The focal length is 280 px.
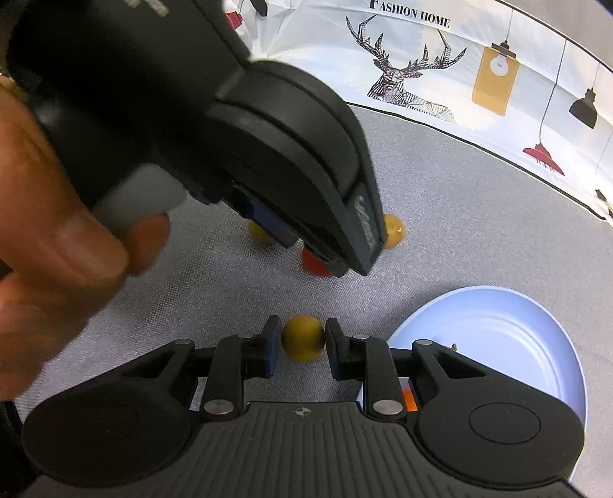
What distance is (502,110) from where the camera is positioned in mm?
325

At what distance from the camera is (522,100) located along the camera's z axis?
0.301 meters

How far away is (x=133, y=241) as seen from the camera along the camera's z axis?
0.082 meters

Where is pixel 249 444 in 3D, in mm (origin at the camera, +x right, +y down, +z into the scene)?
(-10, 36, 46)

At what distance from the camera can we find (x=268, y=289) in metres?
0.203

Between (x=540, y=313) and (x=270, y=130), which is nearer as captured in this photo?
(x=270, y=130)

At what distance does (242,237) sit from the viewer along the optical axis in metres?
0.225

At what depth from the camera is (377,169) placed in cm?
26.7

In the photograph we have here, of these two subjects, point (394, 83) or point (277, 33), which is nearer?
point (394, 83)

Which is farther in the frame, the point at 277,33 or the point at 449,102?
the point at 277,33

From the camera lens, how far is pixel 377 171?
26.6 cm

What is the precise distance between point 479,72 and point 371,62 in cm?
17.8

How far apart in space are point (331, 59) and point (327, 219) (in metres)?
0.444

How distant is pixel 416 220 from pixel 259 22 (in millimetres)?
436

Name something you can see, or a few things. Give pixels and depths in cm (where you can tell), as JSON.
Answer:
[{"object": "light blue plate", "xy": [498, 318], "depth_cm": 17.5}, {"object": "yellow fruit", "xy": [304, 338], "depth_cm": 13.1}, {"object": "red fruit", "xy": [314, 264]}]

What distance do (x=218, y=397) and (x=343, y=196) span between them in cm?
5.9

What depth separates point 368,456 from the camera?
43 millimetres

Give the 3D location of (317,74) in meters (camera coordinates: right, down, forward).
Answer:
(0.023, -0.271, 0.366)
